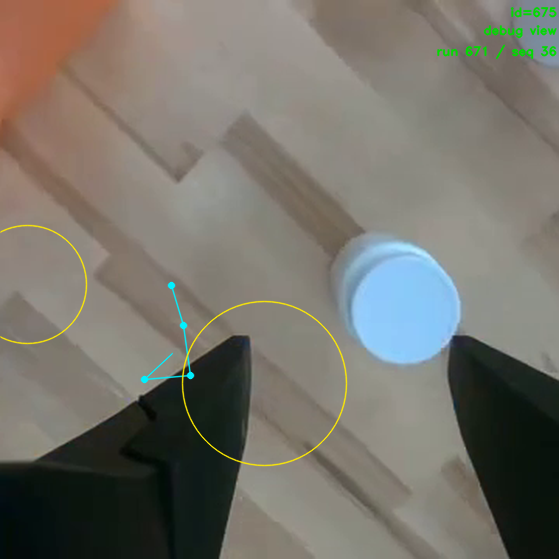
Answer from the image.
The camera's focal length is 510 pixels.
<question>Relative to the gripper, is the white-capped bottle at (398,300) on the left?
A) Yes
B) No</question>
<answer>B) No</answer>
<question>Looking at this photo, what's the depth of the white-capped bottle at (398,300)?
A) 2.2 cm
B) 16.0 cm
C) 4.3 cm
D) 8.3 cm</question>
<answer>B) 16.0 cm</answer>
